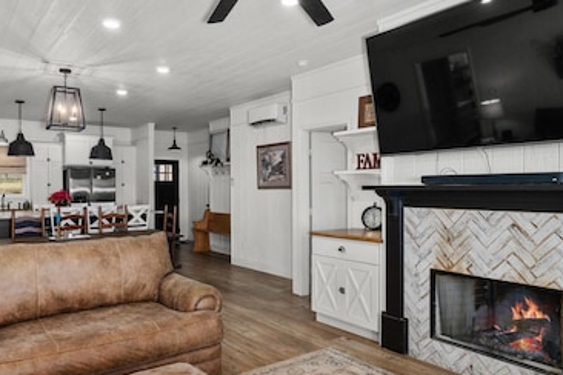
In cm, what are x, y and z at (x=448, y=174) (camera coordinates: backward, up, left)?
(-341, 9, -122)

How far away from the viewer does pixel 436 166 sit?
3.55m

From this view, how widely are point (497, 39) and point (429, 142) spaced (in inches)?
32.4

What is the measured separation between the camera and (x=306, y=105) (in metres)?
5.31

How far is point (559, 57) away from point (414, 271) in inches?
68.9

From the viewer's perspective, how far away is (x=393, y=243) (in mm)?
3694

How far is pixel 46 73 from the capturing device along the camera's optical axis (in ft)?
17.2

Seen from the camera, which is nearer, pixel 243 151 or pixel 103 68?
pixel 103 68

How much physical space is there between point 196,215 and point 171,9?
745 centimetres

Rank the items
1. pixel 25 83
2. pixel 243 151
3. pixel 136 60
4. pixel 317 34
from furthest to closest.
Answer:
pixel 243 151, pixel 25 83, pixel 136 60, pixel 317 34

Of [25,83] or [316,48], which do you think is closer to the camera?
[316,48]

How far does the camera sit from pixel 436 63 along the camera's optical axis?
3.22 meters

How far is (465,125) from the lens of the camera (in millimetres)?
3168

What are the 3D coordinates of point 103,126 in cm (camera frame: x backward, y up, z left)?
(-945, 127, 375)

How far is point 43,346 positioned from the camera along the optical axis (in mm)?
2280

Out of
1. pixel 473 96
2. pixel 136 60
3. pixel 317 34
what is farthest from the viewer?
pixel 136 60

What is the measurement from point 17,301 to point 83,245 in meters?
0.55

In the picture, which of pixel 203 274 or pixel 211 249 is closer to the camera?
pixel 203 274

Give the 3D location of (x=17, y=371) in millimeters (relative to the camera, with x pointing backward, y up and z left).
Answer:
(-2152, -892, 1283)

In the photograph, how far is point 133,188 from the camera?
31.3 ft

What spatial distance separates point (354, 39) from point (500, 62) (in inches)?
63.2

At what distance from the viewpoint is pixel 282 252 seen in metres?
6.50

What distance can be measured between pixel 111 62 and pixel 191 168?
5.77 metres
